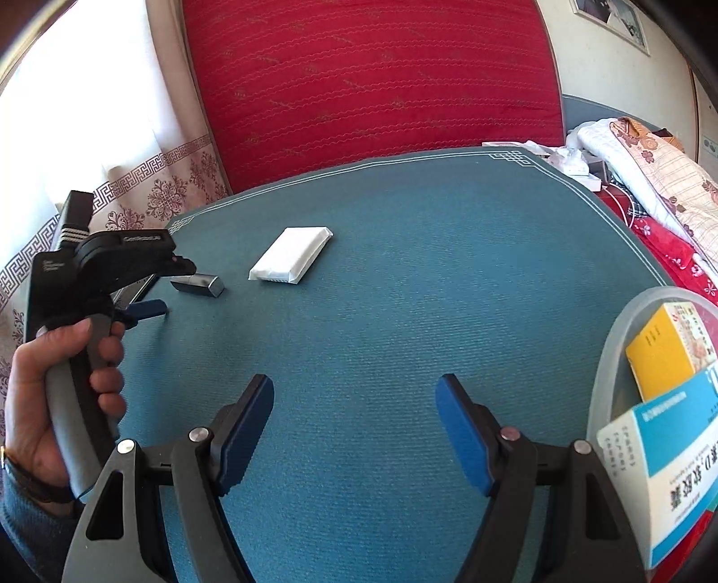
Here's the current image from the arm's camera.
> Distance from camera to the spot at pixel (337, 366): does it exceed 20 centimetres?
Nope.
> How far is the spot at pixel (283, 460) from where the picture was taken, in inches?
5.0
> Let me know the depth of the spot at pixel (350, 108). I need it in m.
0.887
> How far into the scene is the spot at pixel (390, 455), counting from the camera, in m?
0.120
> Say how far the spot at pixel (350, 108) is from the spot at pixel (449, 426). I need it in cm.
114.7
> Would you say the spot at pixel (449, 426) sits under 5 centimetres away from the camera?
Nope.
